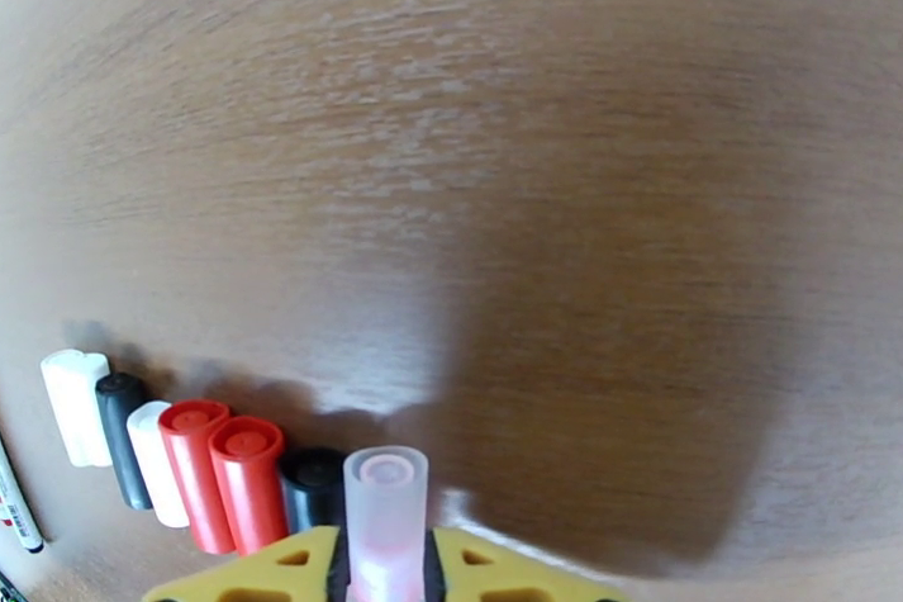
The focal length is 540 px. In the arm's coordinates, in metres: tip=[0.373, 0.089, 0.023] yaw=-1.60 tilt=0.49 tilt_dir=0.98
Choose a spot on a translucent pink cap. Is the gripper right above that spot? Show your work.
Translucent pink cap: at (388, 477)
Spot straight below the gripper: (412, 535)
Error right in the image ≈ -0.005 m
Error up in the image ≈ 0.012 m
Image right, in the arm's axes = (cos(yaw), sin(yaw)) = (cos(-1.60), sin(-1.60)) = (-0.029, -1.000)
Image up, in the arm's axes = (-sin(yaw), cos(yaw)) = (1.000, -0.029)
Move = error right · image right + error up · image up = -0.005 · (-0.029, -1.000) + 0.012 · (1.000, -0.029) = (0.012, 0.005) m
Goal = tip + move = (0.373, 0.089) + (0.012, 0.005) = (0.385, 0.094) m
Distance to move = √(0.012² + 0.005²) = 0.013 m
Lined up (within 0.02 m)? 0.013 < 0.02, so yes
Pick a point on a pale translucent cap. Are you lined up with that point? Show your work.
Pale translucent cap: at (142, 422)
Spot straight below the gripper: (412, 535)
Error right in the image ≈ -0.074 m
Error up in the image ≈ 0.004 m
Image right, in the arm's axes = (cos(yaw), sin(yaw)) = (cos(-1.60), sin(-1.60)) = (-0.029, -1.000)
Image up, in the arm's axes = (-sin(yaw), cos(yaw)) = (1.000, -0.029)
Move = error right · image right + error up · image up = -0.074 · (-0.029, -1.000) + 0.004 · (1.000, -0.029) = (0.006, 0.074) m
Goal = tip + move = (0.373, 0.089) + (0.006, 0.074) = (0.379, 0.163) m
Distance to move = √(0.006² + 0.074²) = 0.074 m
Lined up (within 0.02 m)? 0.074 ≥ 0.02, so no
